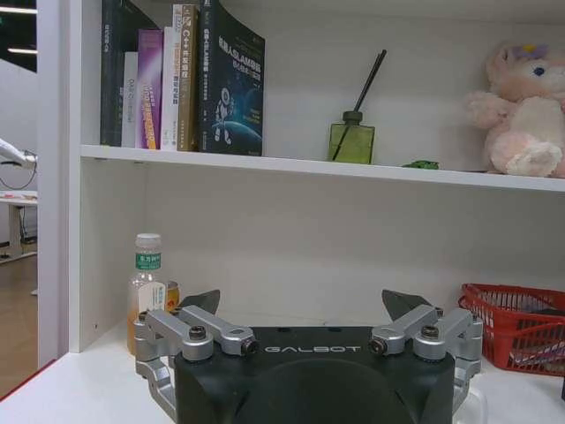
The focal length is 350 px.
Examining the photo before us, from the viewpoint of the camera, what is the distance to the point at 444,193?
0.745 meters

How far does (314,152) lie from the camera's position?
0.747m

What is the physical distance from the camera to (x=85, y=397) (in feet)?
1.530

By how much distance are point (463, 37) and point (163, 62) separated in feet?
1.952

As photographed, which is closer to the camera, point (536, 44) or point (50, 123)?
point (536, 44)

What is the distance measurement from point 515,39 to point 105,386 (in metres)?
0.965

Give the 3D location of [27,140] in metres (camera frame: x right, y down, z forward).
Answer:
(-3.051, -0.914, 4.120)

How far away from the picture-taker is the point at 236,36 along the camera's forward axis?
2.069 ft

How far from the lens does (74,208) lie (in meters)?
0.506

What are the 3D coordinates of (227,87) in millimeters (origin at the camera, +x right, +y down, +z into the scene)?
(-99, -227, 610)

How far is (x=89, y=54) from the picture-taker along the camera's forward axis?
53.7 cm

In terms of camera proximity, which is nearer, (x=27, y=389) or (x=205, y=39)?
(x=27, y=389)

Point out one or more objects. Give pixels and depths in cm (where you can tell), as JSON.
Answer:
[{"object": "tiny green car", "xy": [423, 165]}, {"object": "green-capped bottle", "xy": [146, 281], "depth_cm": 57.0}]

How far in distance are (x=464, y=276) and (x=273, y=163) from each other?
54.5 centimetres

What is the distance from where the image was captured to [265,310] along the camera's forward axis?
2.603 feet

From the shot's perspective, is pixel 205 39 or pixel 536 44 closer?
pixel 205 39

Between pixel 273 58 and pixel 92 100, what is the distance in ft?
1.194

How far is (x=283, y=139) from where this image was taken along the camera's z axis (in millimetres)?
746
